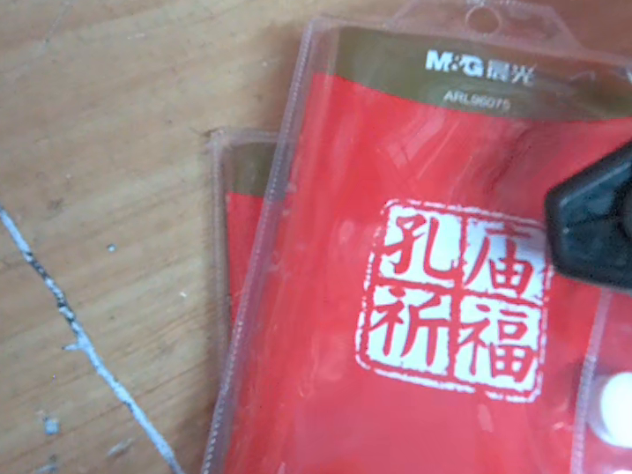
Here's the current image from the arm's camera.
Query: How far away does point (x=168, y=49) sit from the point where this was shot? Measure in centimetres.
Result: 16 cm.
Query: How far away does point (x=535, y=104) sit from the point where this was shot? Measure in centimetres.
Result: 13 cm.
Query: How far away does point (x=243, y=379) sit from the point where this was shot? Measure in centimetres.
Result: 11 cm.
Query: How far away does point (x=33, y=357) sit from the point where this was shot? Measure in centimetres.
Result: 12 cm.
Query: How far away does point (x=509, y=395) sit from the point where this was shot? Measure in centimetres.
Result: 11 cm.
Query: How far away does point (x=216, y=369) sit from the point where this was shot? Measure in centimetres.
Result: 12 cm.
